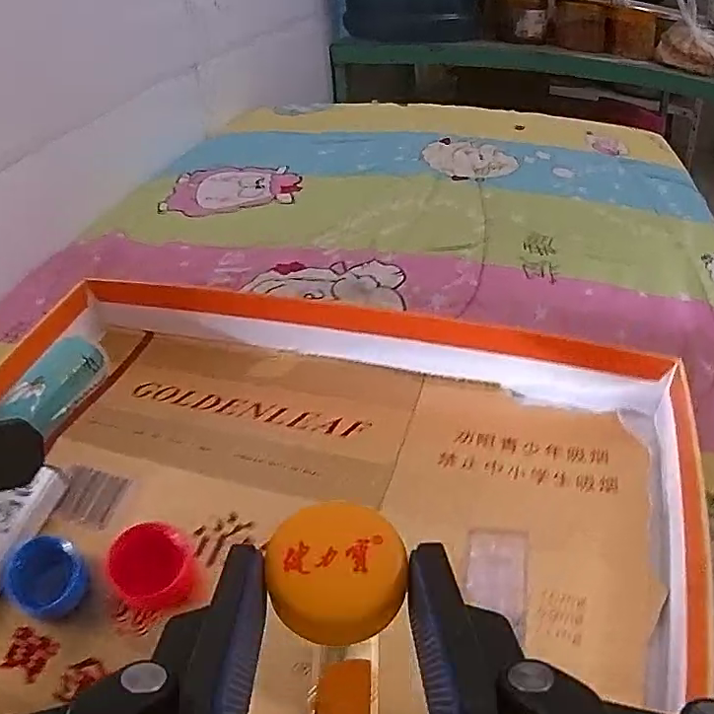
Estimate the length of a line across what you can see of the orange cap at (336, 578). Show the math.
Real size ≈ 2.9 cm
Edge pixels: (336, 502), (336, 645)
Size in the image = 645 - 502 = 143 px
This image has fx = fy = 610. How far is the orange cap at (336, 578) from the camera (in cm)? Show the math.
Distance from the camera = focal length × real size / size in the image = 610 × 2.9 / 143 = 12.4 cm
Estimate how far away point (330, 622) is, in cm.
11.1
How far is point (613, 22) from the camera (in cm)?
84.6
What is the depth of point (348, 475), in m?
0.23
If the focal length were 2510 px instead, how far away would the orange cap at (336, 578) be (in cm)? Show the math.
Distance from the camera = focal length × real size / size in the image = 2510 × 2.9 / 143 = 50.9 cm
